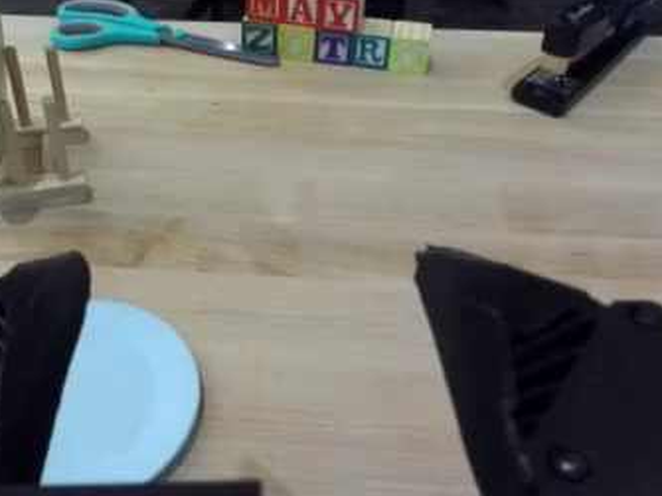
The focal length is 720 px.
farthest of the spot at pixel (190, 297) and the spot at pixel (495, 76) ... spot at pixel (495, 76)
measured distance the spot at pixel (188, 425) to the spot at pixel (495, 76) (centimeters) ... 39.2
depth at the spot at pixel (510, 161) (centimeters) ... 49.7
